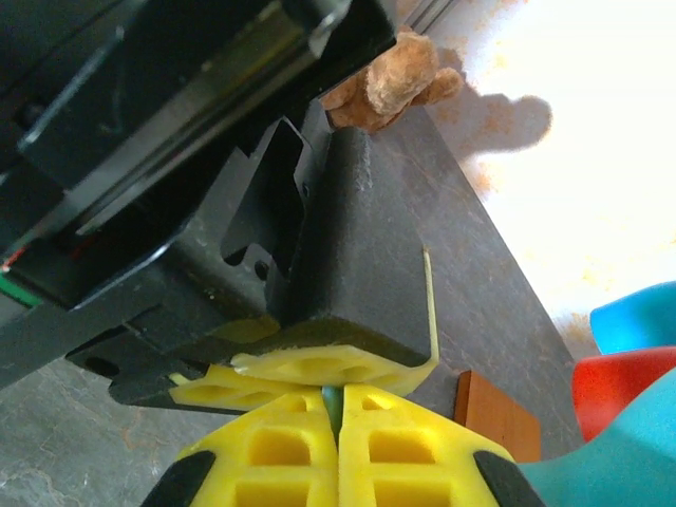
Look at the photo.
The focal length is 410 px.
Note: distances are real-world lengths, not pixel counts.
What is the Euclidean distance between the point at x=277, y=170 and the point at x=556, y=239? approximately 662 millimetres
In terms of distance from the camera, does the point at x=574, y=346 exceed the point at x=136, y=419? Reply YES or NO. YES
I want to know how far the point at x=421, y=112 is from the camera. approximately 739 millimetres
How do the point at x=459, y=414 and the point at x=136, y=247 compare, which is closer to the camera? the point at x=136, y=247
